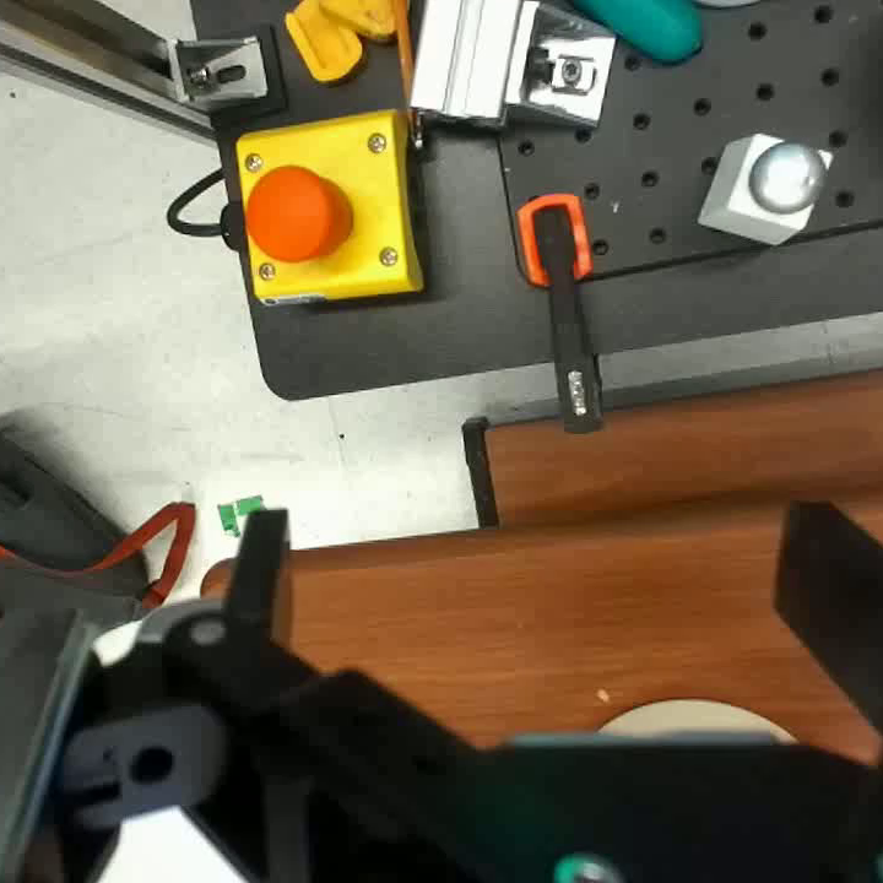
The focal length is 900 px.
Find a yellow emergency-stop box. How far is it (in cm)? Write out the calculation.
Location: (334, 277)
Opposite edges: (320, 120), (335, 299)
Size in the image = √((335 − 320)² + (299 − 120)²) = 180 px
True size ≈ 8.1 cm
Distance = focal length × true size ÷ size in the image = 900 × 8.1 ÷ 180 = 40.5 cm
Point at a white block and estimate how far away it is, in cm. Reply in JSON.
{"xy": [747, 209], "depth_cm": 36.2}
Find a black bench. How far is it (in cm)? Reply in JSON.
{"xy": [439, 331], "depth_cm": 45.8}
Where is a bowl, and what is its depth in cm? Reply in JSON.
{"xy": [694, 718], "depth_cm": 40.5}
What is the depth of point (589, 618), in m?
0.415
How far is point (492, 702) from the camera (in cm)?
43.4
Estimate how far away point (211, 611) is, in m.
0.119
